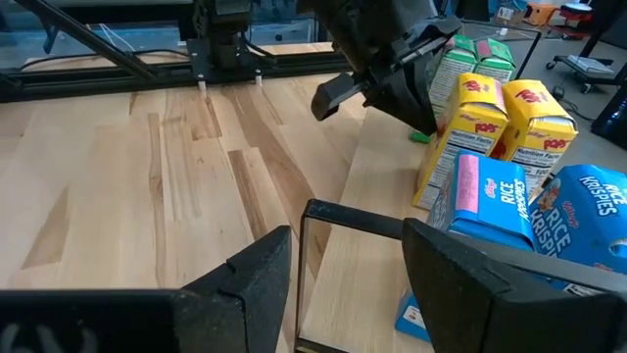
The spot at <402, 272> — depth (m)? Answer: 0.277
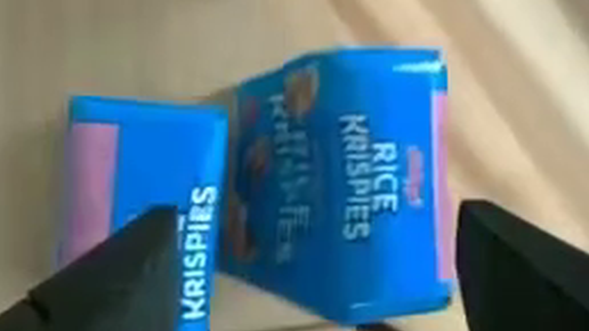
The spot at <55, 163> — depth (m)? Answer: 0.293
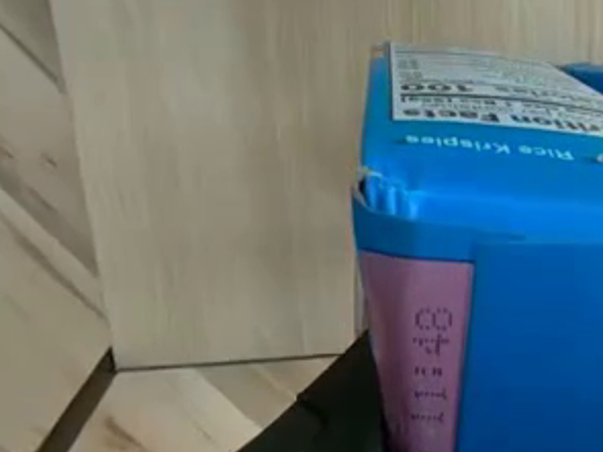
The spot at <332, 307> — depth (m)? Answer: 0.238
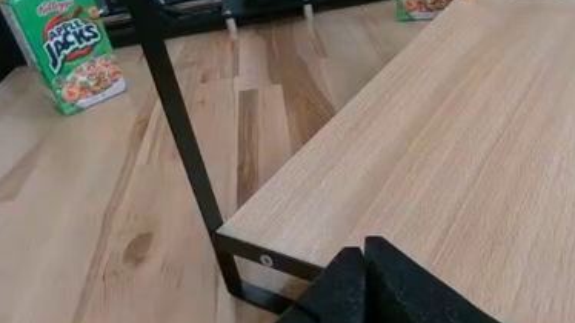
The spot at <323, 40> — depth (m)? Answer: 0.606
